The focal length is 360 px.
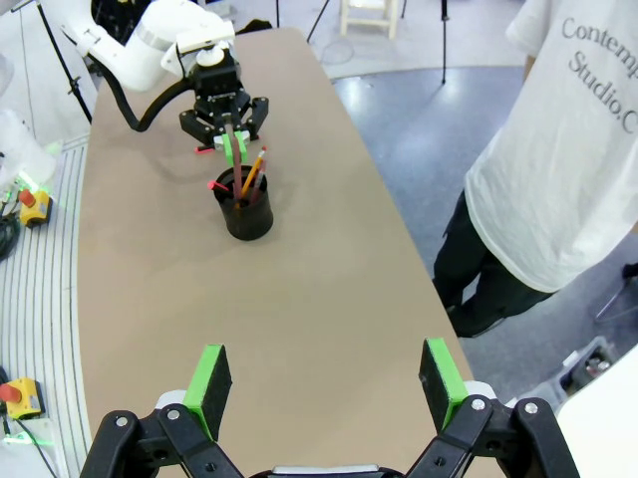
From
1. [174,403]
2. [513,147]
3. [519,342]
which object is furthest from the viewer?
[519,342]

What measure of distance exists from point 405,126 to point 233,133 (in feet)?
6.027

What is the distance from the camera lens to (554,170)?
50.3cm

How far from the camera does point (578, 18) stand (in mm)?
346

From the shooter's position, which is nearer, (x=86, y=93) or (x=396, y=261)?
(x=396, y=261)

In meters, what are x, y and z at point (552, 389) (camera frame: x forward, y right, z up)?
(1.173, 0.946, -0.581)

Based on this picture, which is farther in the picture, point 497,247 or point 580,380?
point 580,380

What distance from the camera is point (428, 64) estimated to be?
2428mm

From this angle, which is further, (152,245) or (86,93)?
(86,93)

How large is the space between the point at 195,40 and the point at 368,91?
2037 millimetres

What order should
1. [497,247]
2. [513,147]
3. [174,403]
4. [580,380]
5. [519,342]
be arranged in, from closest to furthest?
[174,403] → [513,147] → [497,247] → [580,380] → [519,342]

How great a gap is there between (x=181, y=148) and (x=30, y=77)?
60.45 inches

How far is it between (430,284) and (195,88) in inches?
18.47

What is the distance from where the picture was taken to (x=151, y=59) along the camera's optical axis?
48.3 centimetres

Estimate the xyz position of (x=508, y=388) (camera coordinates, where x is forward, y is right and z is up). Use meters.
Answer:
(1.328, 0.814, -0.612)

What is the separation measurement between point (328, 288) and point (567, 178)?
43.3cm

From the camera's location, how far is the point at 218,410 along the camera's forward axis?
11.6 cm

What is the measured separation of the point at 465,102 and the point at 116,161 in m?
2.259

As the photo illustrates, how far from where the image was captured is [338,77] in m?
2.294

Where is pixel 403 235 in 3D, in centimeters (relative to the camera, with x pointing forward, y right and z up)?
(60.6, 14.3, 1.9)

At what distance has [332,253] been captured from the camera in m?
0.589

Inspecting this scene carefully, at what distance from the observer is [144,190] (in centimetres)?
64.7

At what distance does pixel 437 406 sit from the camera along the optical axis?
0.109 metres
